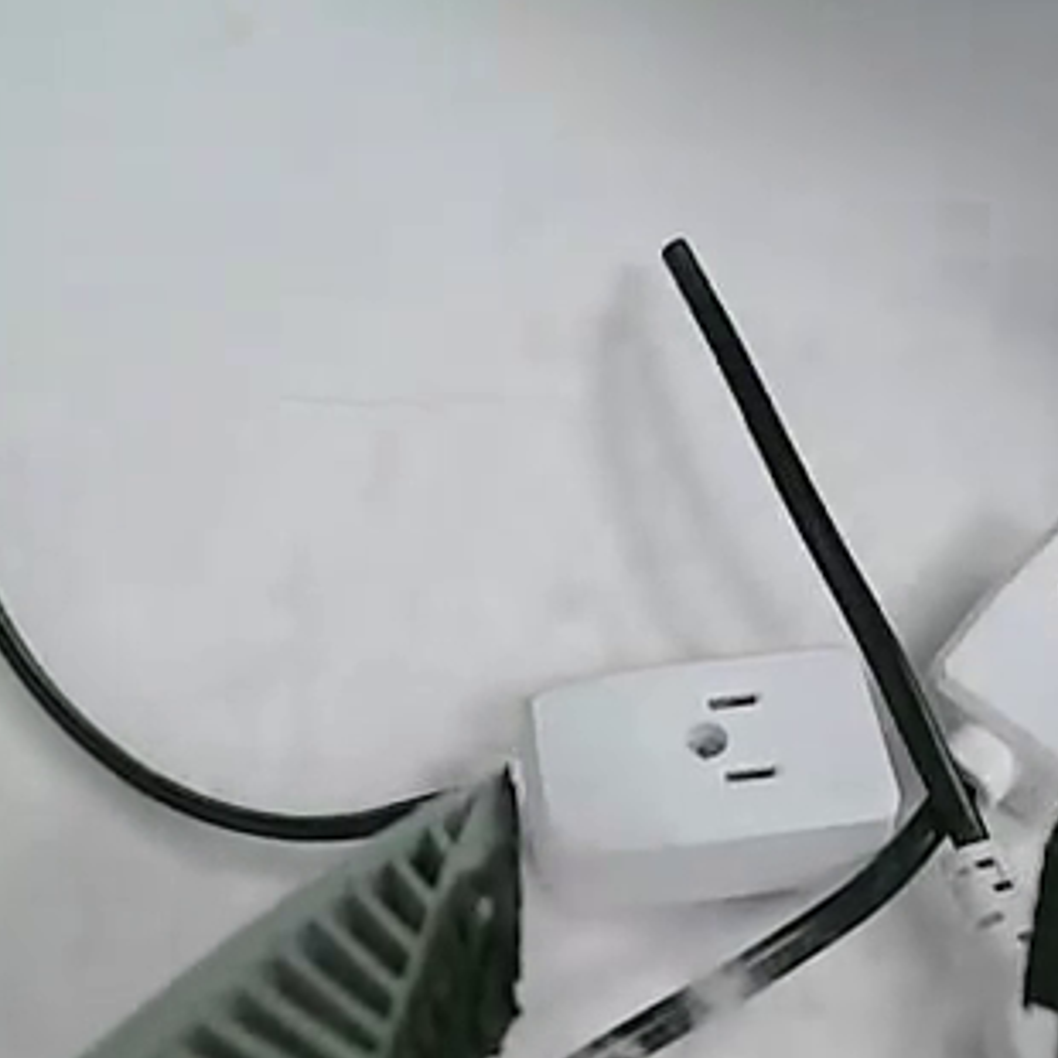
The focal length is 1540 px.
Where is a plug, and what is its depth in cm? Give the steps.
Location: (711, 776)
Endpoints: (695, 662), (721, 896)
Span in the image = √((721 - 695)² + (896 - 662)²) = 235 px
True span ≈ 3.0 cm
Distance = focal length · true span / span in the image = 1540 · 3.0 / 235 = 19.7 cm
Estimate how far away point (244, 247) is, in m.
0.265
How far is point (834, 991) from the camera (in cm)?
19.6
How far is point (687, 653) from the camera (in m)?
0.225
